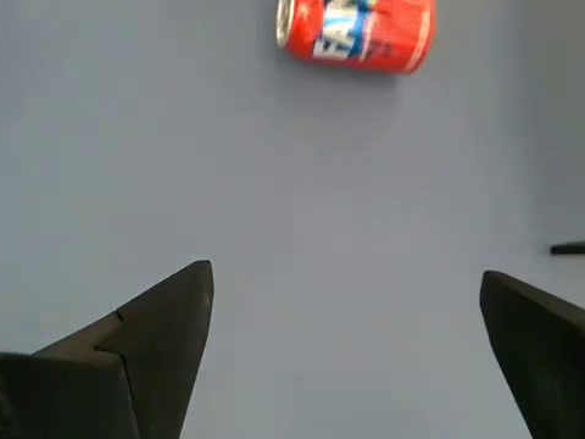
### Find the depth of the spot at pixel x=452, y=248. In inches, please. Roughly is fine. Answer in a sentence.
The camera is separated from the spot at pixel x=452, y=248 by 14 inches.

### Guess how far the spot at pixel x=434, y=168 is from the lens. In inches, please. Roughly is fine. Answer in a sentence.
In camera coordinates, the spot at pixel x=434, y=168 has a depth of 14 inches.

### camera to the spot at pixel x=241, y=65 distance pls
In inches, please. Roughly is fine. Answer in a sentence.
Measured from the camera, the spot at pixel x=241, y=65 is 13 inches away.

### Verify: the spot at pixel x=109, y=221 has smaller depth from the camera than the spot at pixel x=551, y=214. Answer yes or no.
Yes

